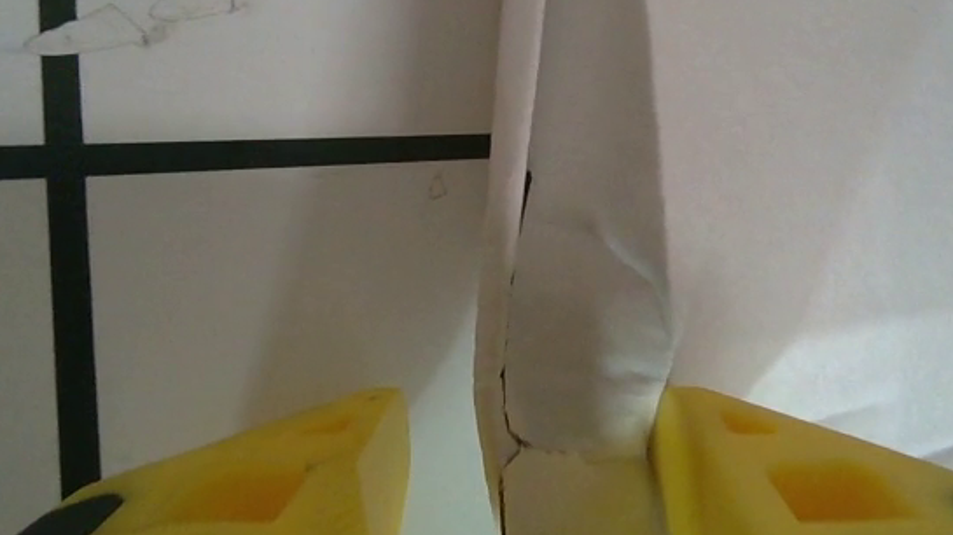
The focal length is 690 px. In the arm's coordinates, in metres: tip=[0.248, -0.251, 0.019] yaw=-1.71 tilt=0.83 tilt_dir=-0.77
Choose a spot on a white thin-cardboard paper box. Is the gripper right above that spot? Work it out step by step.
White thin-cardboard paper box: at (793, 123)
Where the gripper would land: (494, 412)
Error right in the image ≈ 0.064 m
Error up in the image ≈ 0.051 m
Image right, in the arm's axes = (cos(yaw), sin(yaw)) = (cos(-1.71), sin(-1.71)) = (-0.139, -0.990)
Image up, in the arm's axes = (-sin(yaw), cos(yaw)) = (0.990, -0.139)
Move = error right * image right + error up * image up = 0.064 * (-0.139, -0.990) + 0.051 * (0.990, -0.139) = (0.042, -0.070) m
New position = tip + move = (0.248, -0.251) + (0.042, -0.070) = (0.290, -0.321) m
Distance to move = sqrt(0.042^2 + (-0.070)^2) = 0.082 m
Lined up (within 0.02 m)? 0.082 >= 0.02, so no
